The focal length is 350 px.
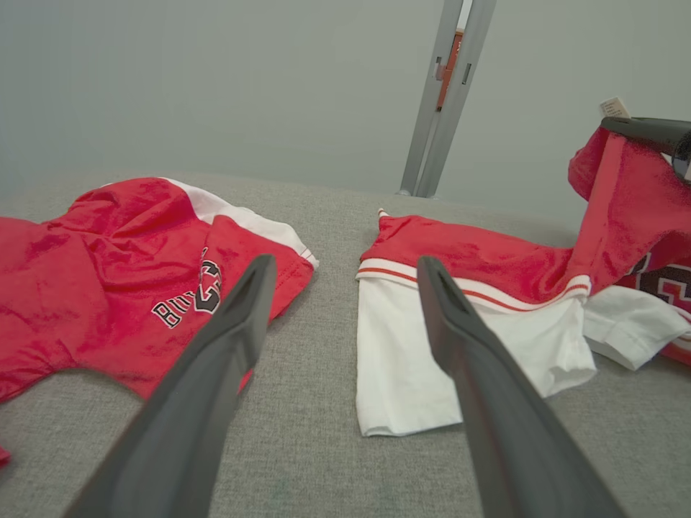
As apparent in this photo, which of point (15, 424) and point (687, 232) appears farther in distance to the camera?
point (687, 232)

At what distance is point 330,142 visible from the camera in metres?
0.71

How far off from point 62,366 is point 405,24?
0.67 meters

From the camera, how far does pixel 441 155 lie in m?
0.72

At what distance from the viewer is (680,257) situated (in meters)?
0.25

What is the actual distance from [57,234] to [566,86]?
31.37 inches

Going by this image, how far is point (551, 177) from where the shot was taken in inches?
29.72

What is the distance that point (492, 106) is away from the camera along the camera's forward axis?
0.67m

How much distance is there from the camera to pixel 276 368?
212mm

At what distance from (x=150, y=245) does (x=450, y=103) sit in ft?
1.98

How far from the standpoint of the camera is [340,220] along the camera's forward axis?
36.1 cm

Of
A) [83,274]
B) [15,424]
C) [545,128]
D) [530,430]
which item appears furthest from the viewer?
[545,128]

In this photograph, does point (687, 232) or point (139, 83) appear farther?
point (139, 83)

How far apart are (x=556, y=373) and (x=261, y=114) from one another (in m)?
0.65

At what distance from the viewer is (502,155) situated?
72.4 cm

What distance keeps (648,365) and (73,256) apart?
15.93 inches

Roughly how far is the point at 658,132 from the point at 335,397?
0.31 m

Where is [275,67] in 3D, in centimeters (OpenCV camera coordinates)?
(-12.7, -35.0, 62.1)

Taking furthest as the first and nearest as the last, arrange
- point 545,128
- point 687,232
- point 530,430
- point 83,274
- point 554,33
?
1. point 545,128
2. point 554,33
3. point 687,232
4. point 83,274
5. point 530,430

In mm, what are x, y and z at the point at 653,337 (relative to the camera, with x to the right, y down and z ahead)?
(203, 52, 232)

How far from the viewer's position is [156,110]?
2.151 ft

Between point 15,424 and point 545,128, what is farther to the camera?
point 545,128

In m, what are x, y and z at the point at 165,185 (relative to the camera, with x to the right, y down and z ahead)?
(-0.153, -0.063, 0.291)
